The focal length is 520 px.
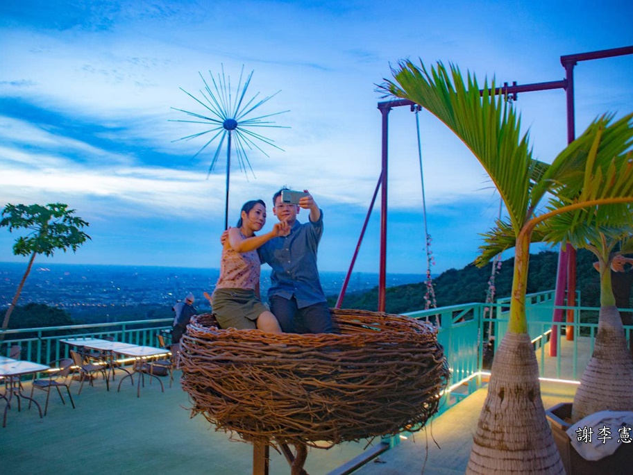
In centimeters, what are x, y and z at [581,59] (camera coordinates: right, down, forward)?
(331, -222, 660)

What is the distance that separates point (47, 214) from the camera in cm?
820

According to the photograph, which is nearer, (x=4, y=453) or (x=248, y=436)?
(x=248, y=436)

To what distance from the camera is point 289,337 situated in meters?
1.09

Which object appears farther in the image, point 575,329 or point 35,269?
point 35,269

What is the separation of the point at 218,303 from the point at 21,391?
5.67 meters

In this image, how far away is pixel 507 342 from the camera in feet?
5.73

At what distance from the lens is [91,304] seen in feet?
46.5

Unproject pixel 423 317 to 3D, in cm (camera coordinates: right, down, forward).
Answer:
(83, 62, 407)

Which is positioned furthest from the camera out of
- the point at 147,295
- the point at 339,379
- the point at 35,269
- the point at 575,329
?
the point at 147,295

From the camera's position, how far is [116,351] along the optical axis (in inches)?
250

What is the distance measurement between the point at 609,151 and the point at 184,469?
3611 millimetres

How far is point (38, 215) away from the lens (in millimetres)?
8138

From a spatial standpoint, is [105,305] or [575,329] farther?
[105,305]

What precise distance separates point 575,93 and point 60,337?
7.87 meters

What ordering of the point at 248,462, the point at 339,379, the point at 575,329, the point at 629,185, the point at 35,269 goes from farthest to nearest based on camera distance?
the point at 35,269 > the point at 575,329 > the point at 248,462 > the point at 629,185 > the point at 339,379

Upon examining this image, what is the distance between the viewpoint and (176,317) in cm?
727

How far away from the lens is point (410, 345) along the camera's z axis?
1.15 m

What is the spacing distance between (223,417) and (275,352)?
0.22m

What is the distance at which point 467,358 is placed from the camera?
5094 millimetres

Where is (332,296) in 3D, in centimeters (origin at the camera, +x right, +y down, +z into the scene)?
(27, 100, 883)

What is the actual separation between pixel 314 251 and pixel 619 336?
203 cm

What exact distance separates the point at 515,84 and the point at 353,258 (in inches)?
111
